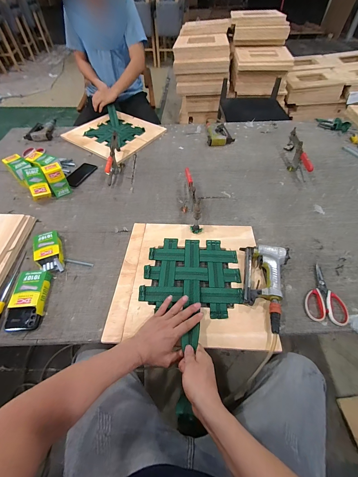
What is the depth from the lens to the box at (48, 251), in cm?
72.6
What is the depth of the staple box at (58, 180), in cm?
90.3
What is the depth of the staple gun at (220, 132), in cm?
123.8
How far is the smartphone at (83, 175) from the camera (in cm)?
102.5
